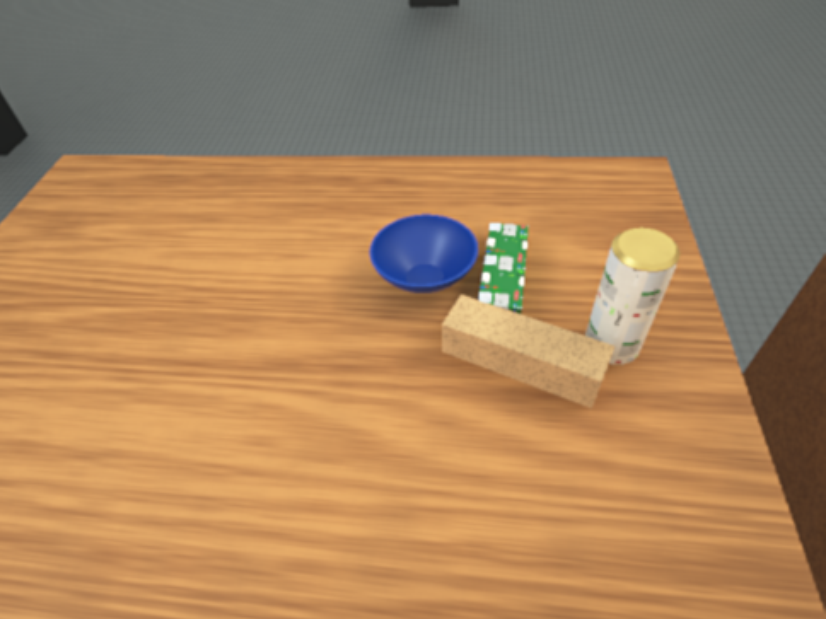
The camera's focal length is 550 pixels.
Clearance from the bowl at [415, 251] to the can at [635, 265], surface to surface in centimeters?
12.9

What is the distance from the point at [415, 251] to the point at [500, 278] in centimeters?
11.8

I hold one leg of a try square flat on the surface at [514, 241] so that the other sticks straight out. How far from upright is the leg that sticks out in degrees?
0

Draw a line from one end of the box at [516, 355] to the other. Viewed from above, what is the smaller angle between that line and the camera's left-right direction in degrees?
28

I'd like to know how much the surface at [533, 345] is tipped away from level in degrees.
1

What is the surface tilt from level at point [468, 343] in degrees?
89

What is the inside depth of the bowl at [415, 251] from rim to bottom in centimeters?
4.4

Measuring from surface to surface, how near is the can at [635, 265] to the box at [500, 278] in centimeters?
6.6

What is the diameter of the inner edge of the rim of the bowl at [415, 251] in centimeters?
11.3

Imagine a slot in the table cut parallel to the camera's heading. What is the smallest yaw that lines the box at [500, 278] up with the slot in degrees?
14

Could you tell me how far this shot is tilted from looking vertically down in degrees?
43

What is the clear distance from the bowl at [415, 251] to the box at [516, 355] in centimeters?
2.0

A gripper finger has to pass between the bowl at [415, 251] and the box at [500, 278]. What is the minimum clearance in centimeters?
1.2

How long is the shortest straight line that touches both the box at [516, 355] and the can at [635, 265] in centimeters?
1.0

